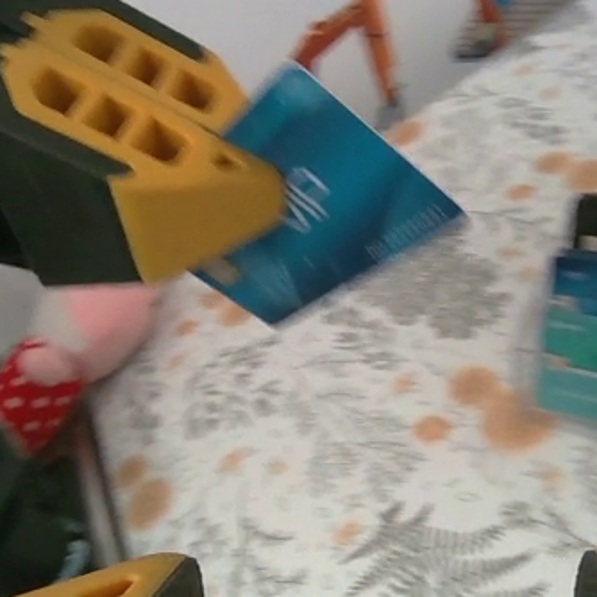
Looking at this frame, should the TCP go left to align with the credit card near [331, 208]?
yes

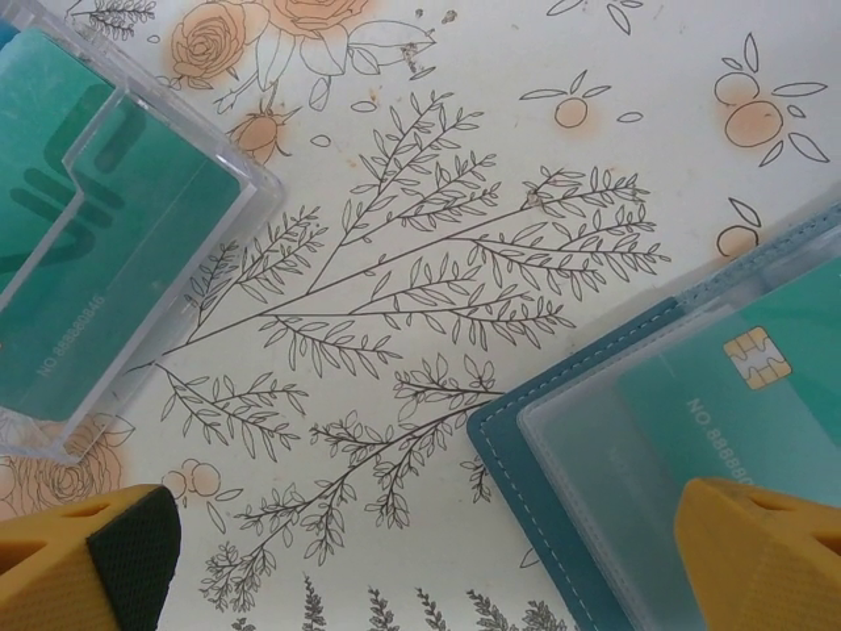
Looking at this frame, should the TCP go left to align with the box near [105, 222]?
yes

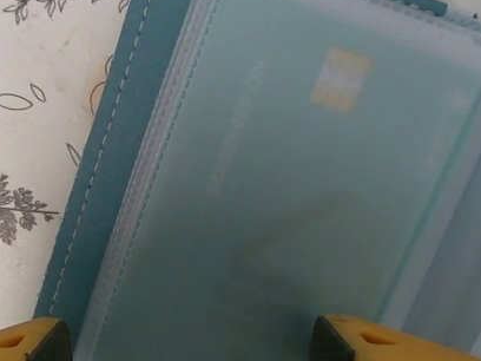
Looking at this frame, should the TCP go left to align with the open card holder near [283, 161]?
no

